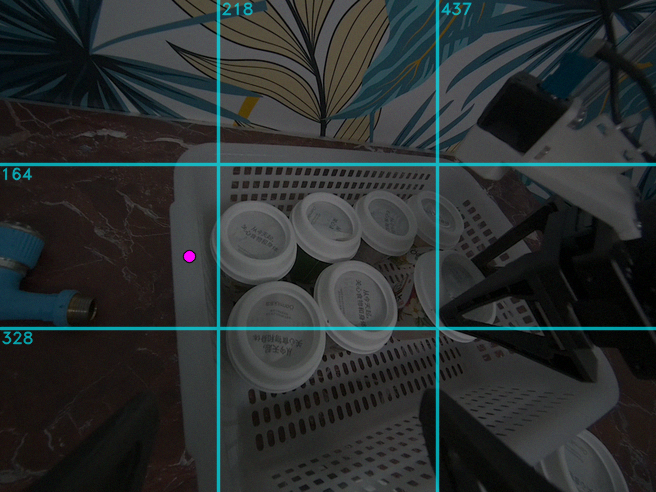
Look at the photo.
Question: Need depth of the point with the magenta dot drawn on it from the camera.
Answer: 17.8 cm

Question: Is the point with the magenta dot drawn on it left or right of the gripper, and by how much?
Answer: left 6.3 cm

